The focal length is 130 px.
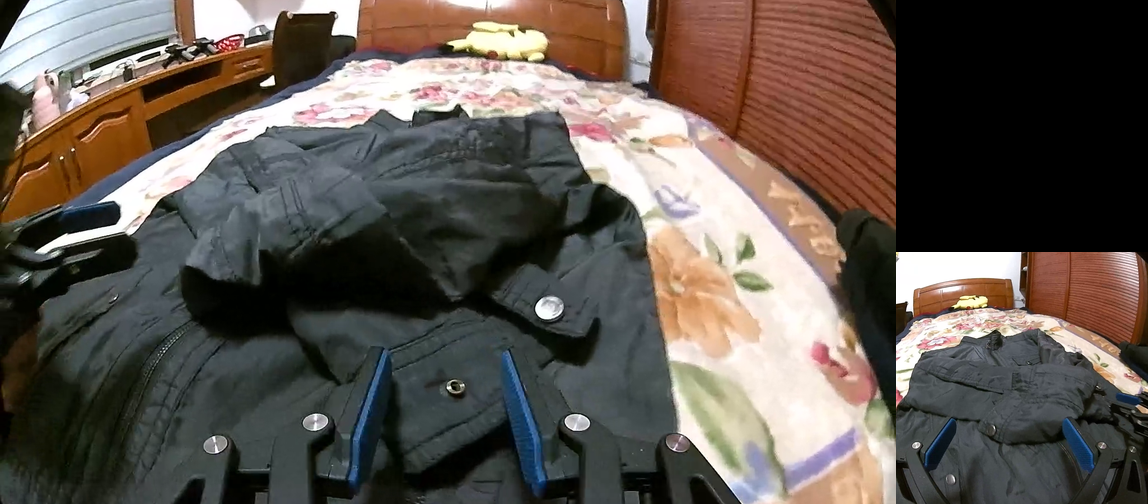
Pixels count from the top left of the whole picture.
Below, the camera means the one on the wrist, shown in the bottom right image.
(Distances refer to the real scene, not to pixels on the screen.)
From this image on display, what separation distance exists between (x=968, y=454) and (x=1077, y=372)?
198 millimetres

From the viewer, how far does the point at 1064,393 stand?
6.44 inches

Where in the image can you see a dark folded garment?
(1144, 360)

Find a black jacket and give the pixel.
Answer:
[1004, 389]

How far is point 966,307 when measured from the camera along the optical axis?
1.225 meters

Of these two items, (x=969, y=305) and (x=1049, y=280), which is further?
(x=969, y=305)

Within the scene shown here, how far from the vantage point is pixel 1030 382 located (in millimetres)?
197

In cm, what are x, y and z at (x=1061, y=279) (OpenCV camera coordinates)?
(39.4, -92.2, 89.1)

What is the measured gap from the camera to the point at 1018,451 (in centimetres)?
14.4

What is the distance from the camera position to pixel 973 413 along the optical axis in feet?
0.635

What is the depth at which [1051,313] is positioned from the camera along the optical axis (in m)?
1.170

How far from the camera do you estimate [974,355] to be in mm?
371

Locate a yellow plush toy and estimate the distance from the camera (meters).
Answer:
(971, 302), 1.238 meters

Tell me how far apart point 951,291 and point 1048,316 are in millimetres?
1302

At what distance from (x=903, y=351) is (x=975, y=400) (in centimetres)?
54.8

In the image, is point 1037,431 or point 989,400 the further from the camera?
point 989,400

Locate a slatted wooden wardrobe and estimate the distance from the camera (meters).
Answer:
(1084, 285), 0.717 meters

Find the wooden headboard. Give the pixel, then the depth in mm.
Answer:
(962,293), 1262 mm

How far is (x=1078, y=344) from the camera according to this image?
56.1cm

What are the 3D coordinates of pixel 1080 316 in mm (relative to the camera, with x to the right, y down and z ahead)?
(484, -495, 869)

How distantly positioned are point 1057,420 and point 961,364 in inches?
9.89

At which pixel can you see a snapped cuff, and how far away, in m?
(991, 430), 0.165 m

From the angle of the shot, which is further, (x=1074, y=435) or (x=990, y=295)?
(x=990, y=295)
